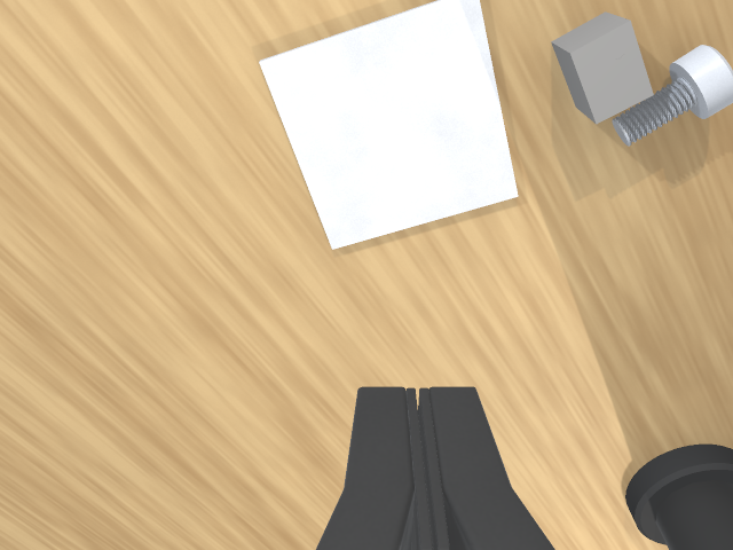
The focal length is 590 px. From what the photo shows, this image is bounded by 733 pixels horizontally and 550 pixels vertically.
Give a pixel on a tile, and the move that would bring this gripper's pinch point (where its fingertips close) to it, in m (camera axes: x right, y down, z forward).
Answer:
[395, 120], offset (0.005, -0.105, 0.175)

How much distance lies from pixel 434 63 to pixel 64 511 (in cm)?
41.2

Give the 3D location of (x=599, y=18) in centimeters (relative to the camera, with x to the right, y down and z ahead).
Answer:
(10.6, -11.6, 26.5)

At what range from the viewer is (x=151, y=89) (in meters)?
0.285

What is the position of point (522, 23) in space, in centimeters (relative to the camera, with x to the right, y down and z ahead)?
(7.2, -11.6, 27.1)

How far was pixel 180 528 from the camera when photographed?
452 mm

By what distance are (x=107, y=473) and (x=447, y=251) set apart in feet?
0.958

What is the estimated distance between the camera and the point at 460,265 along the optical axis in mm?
336

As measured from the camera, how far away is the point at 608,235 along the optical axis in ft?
1.072

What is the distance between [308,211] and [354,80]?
0.074 metres

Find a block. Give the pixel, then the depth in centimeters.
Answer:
(603,67), 25.2 centimeters

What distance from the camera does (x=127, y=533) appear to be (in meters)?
0.454

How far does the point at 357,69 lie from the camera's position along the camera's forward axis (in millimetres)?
276

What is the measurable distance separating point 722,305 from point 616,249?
0.268 ft

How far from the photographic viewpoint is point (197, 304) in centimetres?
34.8

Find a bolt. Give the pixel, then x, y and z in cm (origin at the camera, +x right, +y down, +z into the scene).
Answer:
[690,87], at (14.7, -8.5, 26.5)

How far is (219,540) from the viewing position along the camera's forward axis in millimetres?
459
